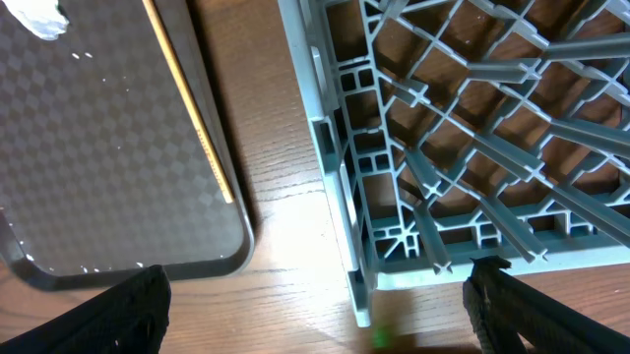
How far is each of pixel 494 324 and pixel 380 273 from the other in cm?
20.0

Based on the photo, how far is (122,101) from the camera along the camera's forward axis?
0.287 meters

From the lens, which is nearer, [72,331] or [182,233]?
[72,331]

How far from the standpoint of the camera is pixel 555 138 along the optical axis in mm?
248

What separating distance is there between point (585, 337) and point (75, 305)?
48.7cm

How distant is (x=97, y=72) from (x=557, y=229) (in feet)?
1.367

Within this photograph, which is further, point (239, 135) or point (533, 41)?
point (239, 135)

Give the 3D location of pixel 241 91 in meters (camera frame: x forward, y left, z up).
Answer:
(0.271, 0.060, 0.071)

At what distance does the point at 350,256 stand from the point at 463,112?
5.86 inches

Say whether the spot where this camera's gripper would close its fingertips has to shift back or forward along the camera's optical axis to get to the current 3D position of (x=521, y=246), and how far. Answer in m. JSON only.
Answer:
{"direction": "forward", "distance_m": 0.100}

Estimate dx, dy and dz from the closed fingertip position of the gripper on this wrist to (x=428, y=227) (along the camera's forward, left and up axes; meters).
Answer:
(0.139, -0.086, -0.003)

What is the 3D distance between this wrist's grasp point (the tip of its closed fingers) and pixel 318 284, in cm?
24.3

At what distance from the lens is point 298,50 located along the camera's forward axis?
16.0cm

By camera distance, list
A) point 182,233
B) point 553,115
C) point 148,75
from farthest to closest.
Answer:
point 182,233, point 148,75, point 553,115

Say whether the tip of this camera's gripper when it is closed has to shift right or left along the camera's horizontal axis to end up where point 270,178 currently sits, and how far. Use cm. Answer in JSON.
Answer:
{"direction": "left", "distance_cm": 3.8}

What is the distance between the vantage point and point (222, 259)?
0.328 m

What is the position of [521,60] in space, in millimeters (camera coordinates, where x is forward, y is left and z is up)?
(159, -105, 58)

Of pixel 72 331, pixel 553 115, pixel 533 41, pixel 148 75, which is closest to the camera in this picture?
pixel 72 331

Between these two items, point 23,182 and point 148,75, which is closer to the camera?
point 148,75

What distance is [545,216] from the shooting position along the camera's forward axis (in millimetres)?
265

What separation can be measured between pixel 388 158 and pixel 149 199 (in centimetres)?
23.4

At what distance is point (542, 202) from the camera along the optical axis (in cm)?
25.3

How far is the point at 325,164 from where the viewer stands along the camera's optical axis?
17.8cm

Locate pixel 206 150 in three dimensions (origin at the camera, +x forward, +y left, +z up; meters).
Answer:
(0.289, 0.096, 0.022)

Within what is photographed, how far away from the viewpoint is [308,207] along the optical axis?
0.299 meters

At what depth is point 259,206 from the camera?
30.5 centimetres

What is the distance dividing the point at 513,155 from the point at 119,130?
31.9 centimetres
